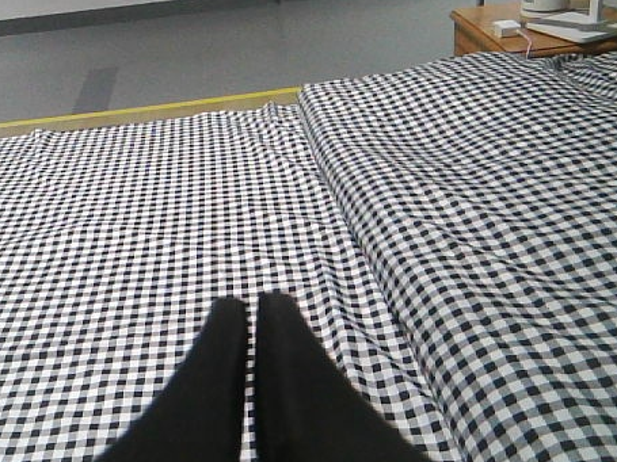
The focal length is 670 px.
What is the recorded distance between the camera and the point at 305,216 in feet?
3.466

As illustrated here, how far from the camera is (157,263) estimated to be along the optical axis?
96.3 centimetres

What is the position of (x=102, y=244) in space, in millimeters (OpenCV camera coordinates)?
(-317, 22, 1019)

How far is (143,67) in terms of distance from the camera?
11.818 ft

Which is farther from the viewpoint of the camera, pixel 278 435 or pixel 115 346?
pixel 115 346

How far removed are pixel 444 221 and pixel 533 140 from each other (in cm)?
26.2

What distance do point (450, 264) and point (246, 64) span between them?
2880mm

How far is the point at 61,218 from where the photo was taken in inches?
43.29

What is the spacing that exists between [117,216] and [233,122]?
41.6 centimetres

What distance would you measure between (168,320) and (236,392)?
77.4 cm

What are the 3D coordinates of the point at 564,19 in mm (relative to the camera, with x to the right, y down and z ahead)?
(675, -562, 1806)

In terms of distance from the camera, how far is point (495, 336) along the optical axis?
676mm

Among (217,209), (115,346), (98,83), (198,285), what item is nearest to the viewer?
(115,346)

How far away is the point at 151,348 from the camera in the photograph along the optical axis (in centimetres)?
80.6

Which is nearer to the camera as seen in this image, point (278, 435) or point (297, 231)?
point (278, 435)

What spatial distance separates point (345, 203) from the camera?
3.385 feet

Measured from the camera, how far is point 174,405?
92mm

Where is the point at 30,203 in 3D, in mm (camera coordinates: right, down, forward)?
(-494, -47, 1160)

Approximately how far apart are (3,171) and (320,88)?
2.173 ft

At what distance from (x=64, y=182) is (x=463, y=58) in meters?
0.835

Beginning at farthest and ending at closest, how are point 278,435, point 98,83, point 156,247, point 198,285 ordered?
point 98,83
point 156,247
point 198,285
point 278,435

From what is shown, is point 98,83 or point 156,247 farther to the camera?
point 98,83

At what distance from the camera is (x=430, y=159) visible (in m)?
1.054
